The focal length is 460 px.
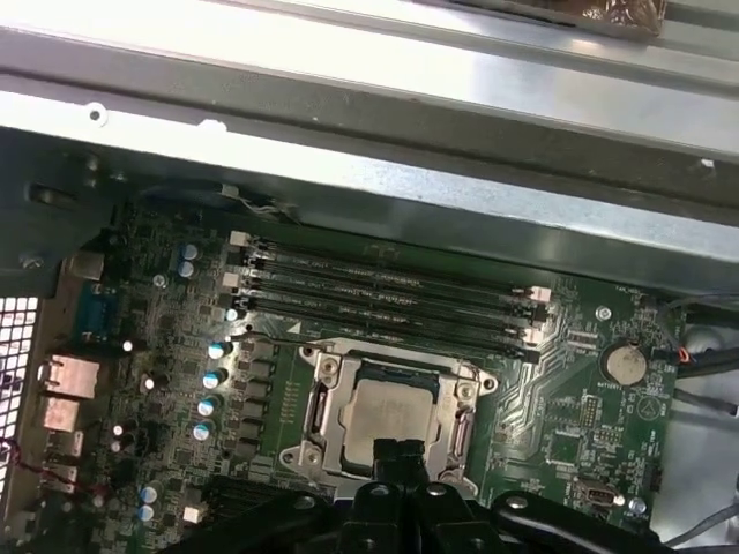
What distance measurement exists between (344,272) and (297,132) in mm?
149

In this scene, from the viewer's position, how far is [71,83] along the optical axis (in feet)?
0.29

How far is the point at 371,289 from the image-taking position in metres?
0.23

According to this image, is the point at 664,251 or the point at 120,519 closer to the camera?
the point at 664,251

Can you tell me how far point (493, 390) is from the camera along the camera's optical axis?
0.769ft

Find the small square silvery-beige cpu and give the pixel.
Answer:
[387,417]

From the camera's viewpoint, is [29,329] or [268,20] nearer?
[29,329]

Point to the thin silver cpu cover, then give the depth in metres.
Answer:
(326, 399), 0.229 metres

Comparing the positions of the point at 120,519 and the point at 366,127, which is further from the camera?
the point at 120,519

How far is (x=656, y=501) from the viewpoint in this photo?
24.7 centimetres

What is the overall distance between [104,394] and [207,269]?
0.08m

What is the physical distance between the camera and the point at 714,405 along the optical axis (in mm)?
249

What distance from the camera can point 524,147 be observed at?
0.09 metres

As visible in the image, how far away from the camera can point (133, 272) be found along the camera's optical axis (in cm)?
23.5

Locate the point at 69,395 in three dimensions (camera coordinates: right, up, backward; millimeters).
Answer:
(-137, -52, -209)

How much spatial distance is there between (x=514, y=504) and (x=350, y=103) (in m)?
0.09

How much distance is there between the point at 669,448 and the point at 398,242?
187 mm

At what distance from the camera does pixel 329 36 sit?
0.860 ft

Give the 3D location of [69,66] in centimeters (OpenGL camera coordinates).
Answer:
(-5.7, 4.1, -8.6)
